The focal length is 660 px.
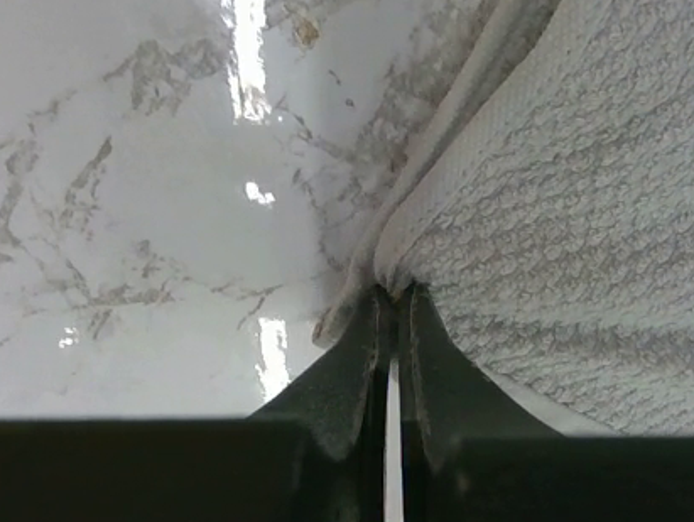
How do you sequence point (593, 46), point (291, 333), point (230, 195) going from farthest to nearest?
1. point (291, 333)
2. point (230, 195)
3. point (593, 46)

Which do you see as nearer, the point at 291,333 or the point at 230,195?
the point at 230,195

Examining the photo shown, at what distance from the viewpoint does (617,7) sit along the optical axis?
111 mm

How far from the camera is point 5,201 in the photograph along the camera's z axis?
14.4cm

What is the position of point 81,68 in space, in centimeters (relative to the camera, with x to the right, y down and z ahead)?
(-4.9, -3.6, 12.6)

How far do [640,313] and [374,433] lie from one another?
93 millimetres

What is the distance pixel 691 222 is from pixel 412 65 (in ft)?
0.219

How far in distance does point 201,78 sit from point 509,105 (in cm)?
5.8

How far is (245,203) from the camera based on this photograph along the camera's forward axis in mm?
141

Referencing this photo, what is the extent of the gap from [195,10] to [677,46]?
8.8 cm

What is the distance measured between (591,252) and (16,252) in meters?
0.125

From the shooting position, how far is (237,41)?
12.1 centimetres

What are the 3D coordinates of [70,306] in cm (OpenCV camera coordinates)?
(-6.4, 1.0, 16.0)

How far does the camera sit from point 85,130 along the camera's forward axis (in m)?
0.133

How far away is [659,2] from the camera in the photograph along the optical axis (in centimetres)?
11.0

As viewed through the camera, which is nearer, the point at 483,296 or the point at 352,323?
the point at 352,323

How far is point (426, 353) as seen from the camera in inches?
4.07

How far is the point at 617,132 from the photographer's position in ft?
0.404

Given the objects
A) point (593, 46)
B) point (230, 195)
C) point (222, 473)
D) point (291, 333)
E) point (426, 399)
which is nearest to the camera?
point (222, 473)

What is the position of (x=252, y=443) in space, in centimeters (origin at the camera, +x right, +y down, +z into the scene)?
(-0.5, 0.9, 3.5)

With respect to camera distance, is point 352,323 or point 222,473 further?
point 352,323

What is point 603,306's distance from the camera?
0.143 meters

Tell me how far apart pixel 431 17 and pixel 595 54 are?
0.031 m
